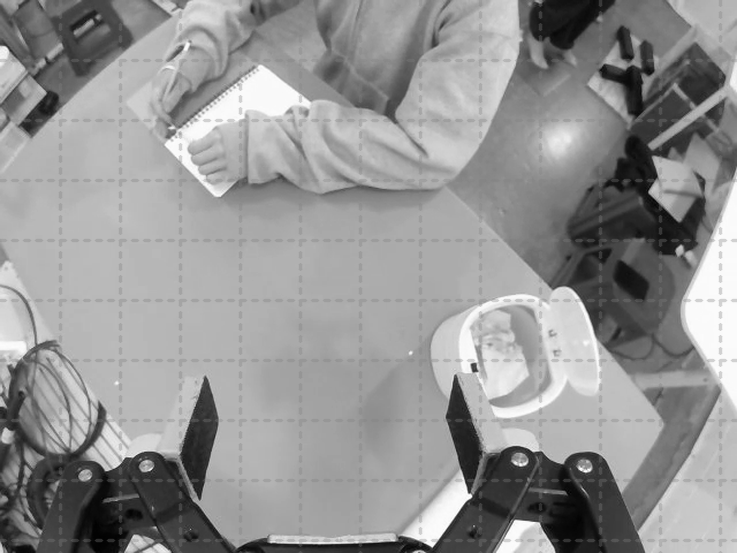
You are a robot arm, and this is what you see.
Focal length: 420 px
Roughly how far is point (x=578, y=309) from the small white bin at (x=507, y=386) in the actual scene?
around 5.9 inches
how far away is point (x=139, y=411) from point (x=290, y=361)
around 9.2 inches
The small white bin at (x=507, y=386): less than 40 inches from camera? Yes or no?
yes
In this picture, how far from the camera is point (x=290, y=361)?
around 21.5 inches
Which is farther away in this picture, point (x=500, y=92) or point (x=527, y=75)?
point (x=527, y=75)
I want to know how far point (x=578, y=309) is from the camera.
around 14.0 inches
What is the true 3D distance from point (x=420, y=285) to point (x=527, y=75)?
around 68.4 inches
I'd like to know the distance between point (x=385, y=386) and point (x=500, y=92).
around 16.7 inches
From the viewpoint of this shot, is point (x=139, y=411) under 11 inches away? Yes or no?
no
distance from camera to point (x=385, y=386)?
around 21.7 inches
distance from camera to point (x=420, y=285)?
around 22.9 inches
